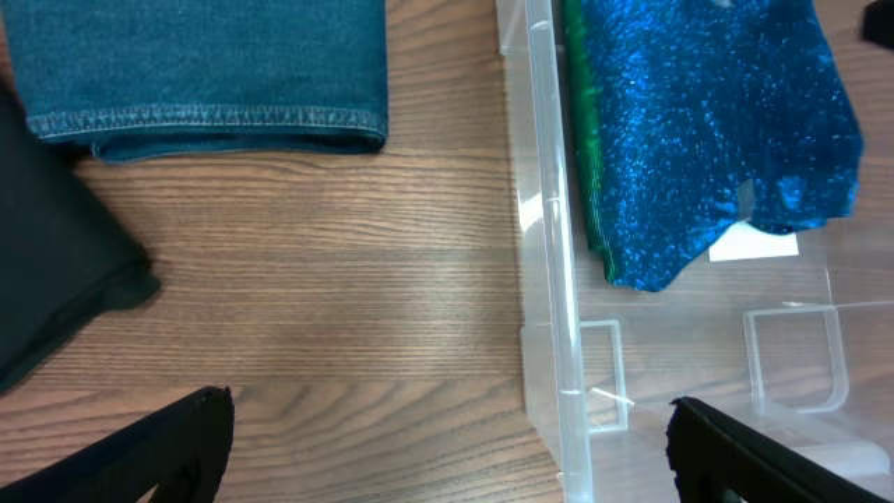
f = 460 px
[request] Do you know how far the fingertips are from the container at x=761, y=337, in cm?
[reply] 33.9 cm.
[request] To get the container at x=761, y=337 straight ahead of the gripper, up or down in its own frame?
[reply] Down.
